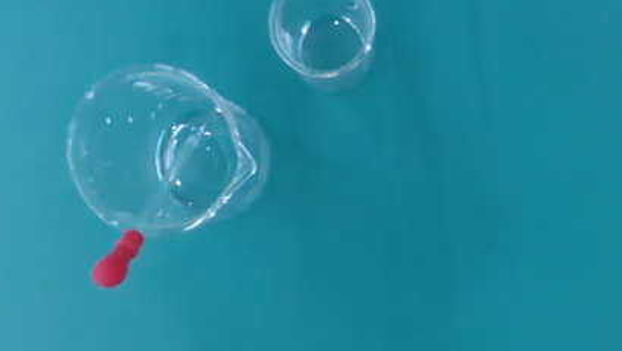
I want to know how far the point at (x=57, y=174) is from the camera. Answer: 483 mm
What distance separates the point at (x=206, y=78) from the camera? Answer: 471 mm
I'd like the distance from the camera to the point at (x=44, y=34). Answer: 486 mm
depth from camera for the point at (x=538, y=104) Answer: 442 mm
